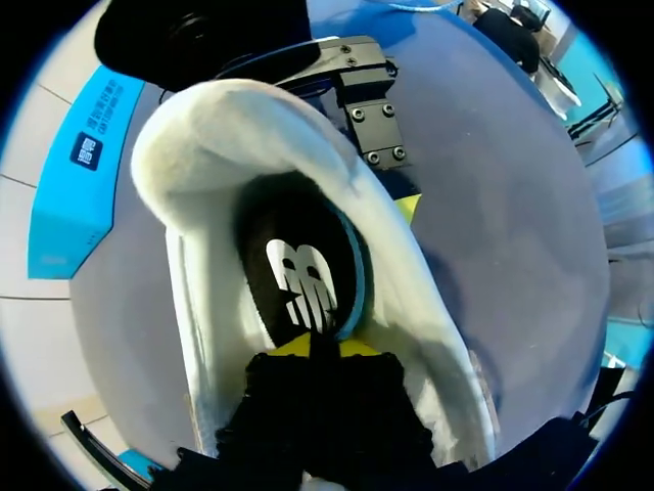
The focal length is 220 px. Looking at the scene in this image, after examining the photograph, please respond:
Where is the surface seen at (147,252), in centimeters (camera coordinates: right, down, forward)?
(-18.0, 0.2, 16.5)

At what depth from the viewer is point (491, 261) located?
0.411 feet

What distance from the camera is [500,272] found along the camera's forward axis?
0.123 meters

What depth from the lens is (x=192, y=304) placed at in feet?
0.206

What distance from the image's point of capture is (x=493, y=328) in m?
0.120

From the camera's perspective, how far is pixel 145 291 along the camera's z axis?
0.162 metres

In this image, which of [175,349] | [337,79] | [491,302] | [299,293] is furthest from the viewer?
[175,349]

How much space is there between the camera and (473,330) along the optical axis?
12.2 centimetres

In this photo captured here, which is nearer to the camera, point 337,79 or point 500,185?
point 337,79

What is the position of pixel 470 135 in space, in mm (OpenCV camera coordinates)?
(125, -99, 135)

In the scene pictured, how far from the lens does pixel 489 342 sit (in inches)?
4.68

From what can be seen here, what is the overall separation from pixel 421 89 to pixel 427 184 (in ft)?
0.341

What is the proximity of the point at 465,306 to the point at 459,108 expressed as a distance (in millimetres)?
172

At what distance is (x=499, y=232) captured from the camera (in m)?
0.126

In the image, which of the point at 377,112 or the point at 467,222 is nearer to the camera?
the point at 377,112

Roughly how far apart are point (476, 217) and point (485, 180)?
0.035 metres

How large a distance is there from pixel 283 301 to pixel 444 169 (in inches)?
5.61
